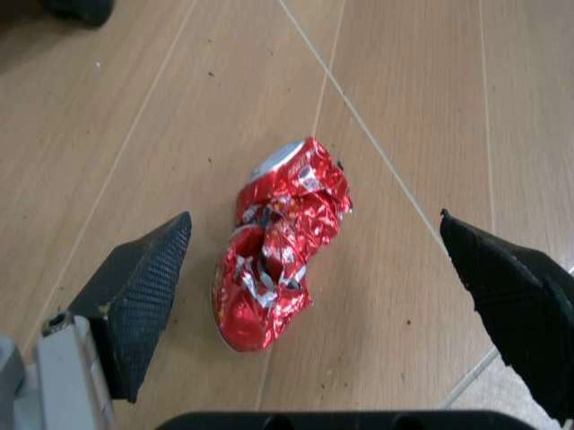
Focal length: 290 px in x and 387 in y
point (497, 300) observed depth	9.1 centimeters.
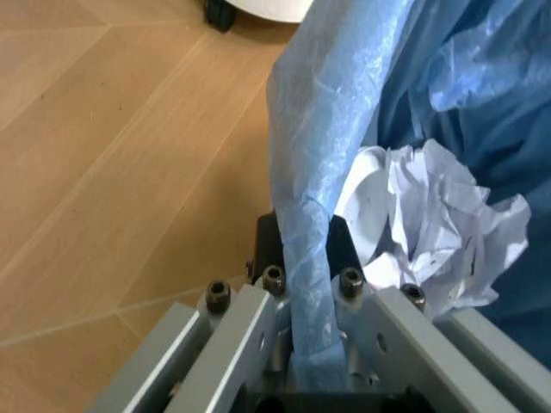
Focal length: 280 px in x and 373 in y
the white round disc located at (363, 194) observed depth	18.1 centimeters.
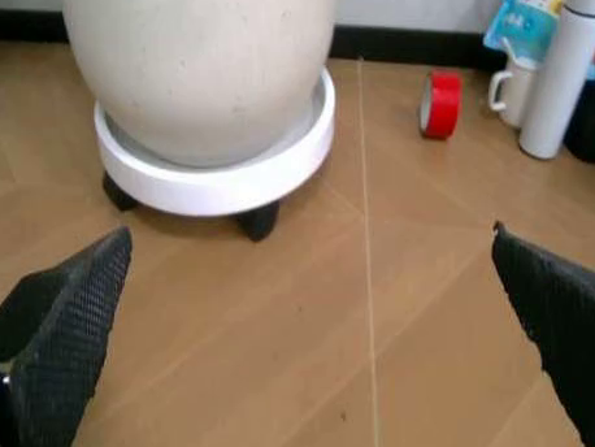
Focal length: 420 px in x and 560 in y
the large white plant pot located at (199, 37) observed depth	45.9 centimeters.
